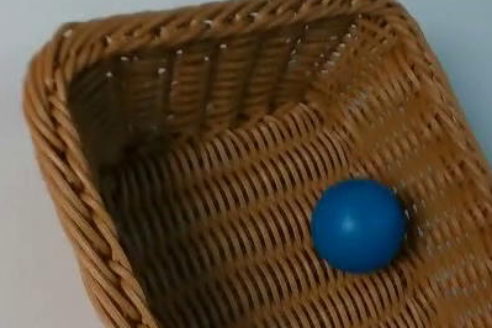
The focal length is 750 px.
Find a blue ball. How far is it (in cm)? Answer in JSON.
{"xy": [358, 220], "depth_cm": 36.4}
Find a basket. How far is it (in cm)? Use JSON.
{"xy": [194, 130], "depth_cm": 37.2}
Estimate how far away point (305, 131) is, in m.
0.408
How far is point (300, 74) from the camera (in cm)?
39.0
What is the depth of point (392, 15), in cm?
38.0
